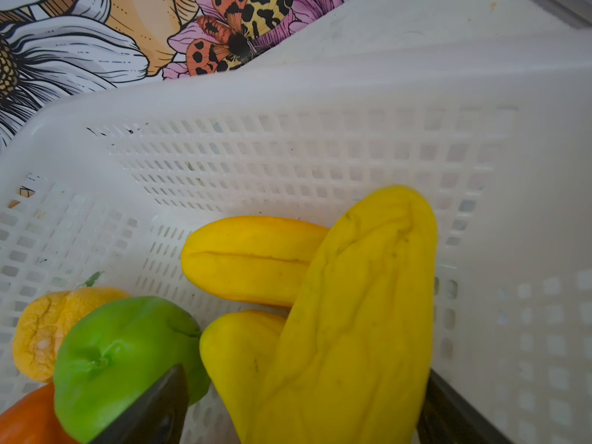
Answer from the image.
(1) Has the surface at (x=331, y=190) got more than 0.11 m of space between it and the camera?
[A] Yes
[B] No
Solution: A
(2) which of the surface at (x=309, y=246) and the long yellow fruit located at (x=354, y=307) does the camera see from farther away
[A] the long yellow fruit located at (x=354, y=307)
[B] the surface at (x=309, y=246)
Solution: B
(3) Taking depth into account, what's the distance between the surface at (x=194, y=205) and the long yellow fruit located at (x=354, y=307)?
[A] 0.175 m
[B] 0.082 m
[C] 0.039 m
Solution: A
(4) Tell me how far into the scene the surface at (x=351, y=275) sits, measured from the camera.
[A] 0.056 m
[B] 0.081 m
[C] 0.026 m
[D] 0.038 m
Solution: B
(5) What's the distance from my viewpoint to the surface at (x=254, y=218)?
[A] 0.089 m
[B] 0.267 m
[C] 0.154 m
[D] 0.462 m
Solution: C
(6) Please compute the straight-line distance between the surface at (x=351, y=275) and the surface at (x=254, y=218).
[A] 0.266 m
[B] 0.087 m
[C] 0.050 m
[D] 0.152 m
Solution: B
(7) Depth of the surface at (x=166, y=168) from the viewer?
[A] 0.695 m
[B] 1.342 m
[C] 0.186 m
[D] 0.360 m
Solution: C
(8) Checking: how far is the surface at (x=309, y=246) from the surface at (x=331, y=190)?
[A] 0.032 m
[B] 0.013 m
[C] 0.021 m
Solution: A
